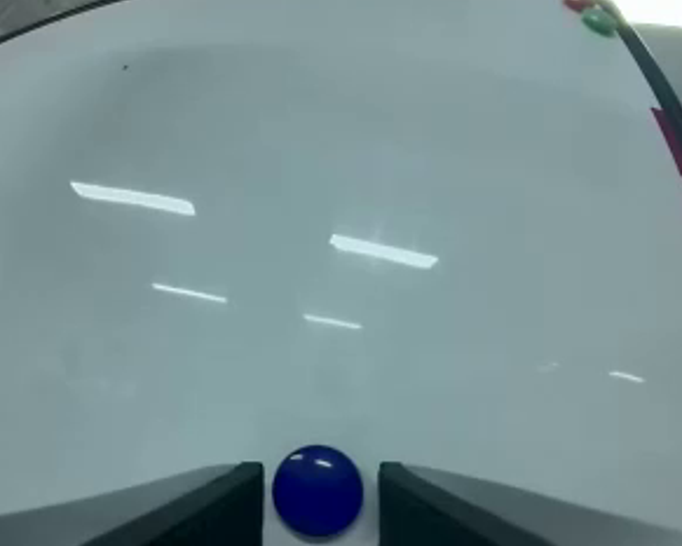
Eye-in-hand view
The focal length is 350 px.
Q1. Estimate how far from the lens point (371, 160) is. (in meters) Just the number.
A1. 0.162

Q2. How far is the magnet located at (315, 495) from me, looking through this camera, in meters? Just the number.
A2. 0.097

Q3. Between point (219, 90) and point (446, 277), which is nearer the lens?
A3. point (446, 277)

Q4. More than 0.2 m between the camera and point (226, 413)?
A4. no

